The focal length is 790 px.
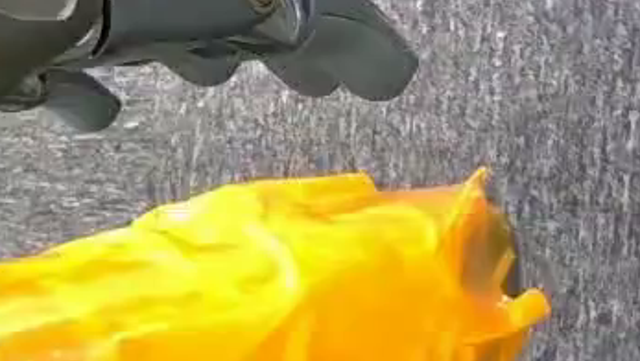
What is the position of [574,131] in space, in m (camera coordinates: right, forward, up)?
(0.154, 0.515, 0.028)

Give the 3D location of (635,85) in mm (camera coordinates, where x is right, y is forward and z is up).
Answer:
(184, 502, 54)

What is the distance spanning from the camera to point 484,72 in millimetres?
541

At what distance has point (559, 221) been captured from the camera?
51.4 centimetres

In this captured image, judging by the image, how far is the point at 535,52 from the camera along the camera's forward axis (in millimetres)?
528

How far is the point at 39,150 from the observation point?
2.330 feet

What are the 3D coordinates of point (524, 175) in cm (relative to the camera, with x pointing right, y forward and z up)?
(12.8, 52.5, 0.1)

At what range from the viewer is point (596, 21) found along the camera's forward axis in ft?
1.685

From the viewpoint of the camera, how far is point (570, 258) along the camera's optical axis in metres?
0.510

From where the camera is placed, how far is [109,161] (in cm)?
67.4

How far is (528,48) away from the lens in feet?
1.741

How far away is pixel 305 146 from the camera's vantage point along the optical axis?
0.595m
